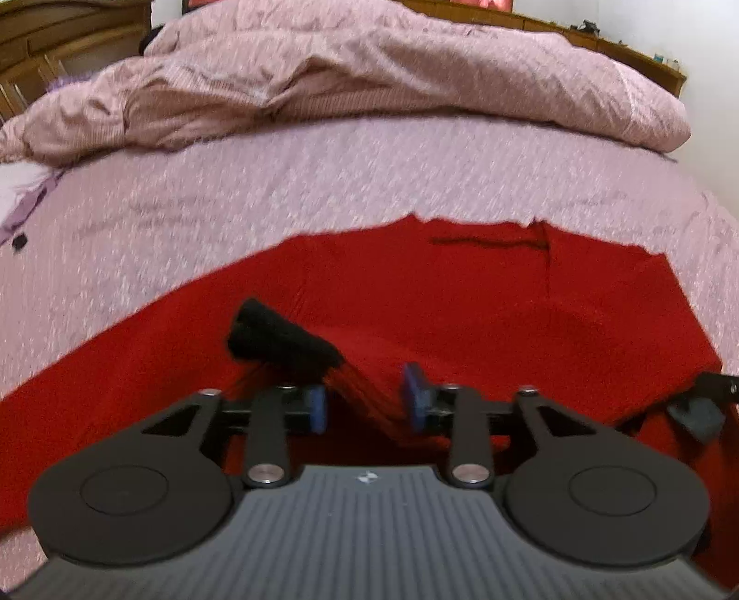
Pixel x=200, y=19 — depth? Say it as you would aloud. seventy-four centimetres
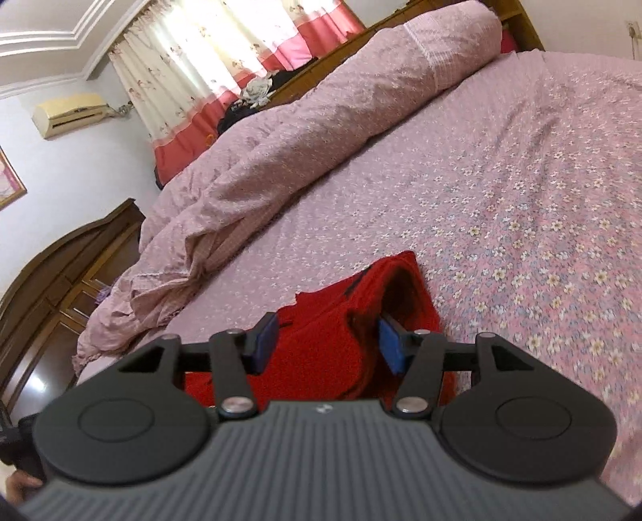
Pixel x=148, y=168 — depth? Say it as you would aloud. two hundred thirty-eight centimetres
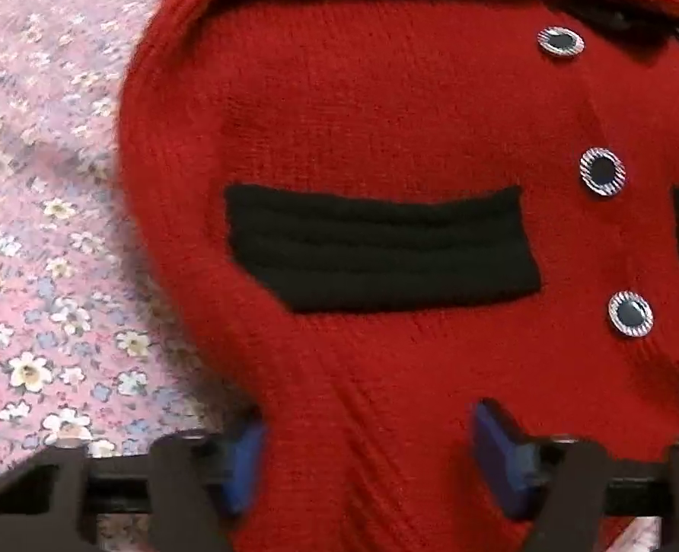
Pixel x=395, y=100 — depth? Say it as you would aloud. twenty-two centimetres
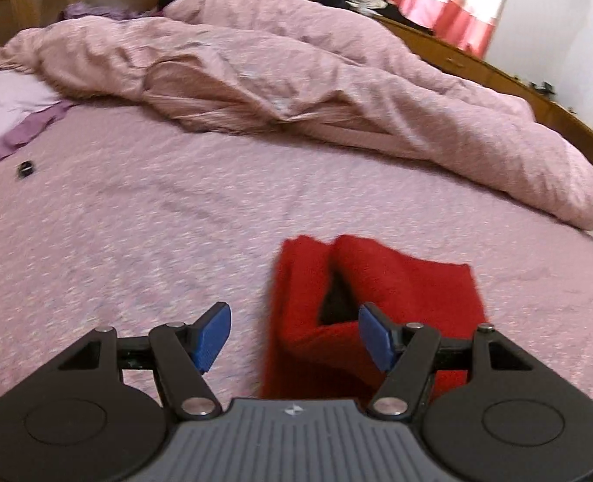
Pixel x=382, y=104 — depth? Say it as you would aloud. fifty-eight centimetres
